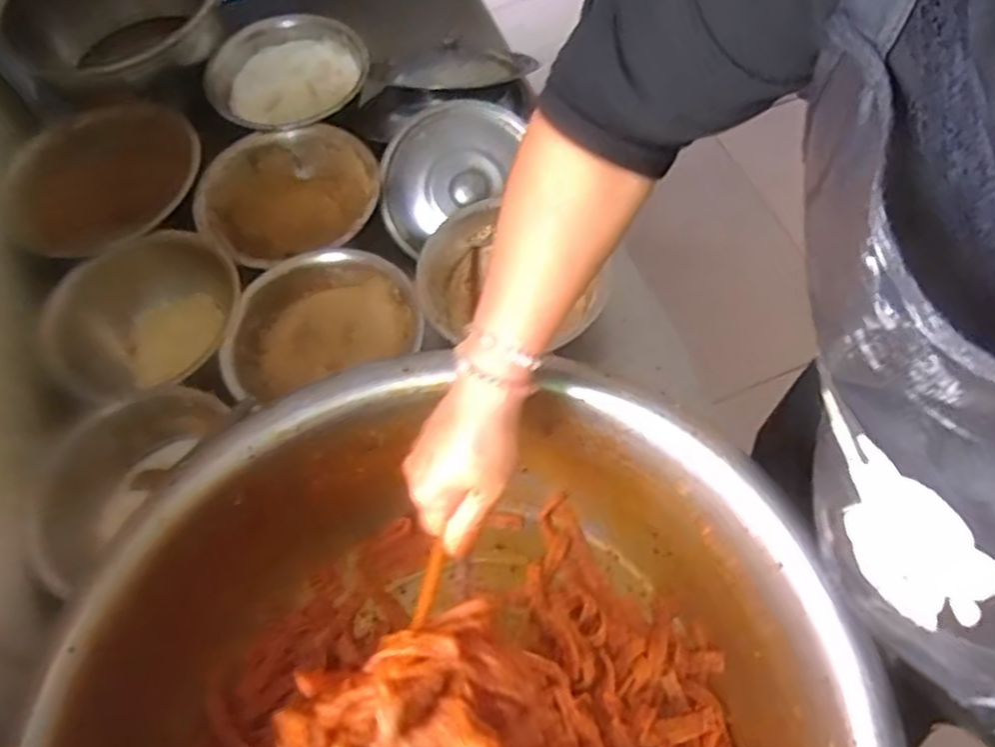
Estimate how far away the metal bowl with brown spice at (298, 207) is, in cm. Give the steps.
Edge pixels: (193, 199), (379, 199)
Actual size: about 20.3 cm
Apparent size = 379 - 193 = 186 px
Focal length: about 760 px
Depth = focal length * actual size / apparent size = 760 * 20.3 / 186 = 82.9 cm
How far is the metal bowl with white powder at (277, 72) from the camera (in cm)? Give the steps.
Edge pixels: (204, 73), (369, 72)
Actual size: about 20.2 cm
Apparent size = sqrt((369 - 204)^2 + (73 - 72)^2) = 165 px
Depth = focal length * actual size / apparent size = 760 * 20.2 / 165 = 93.0 cm
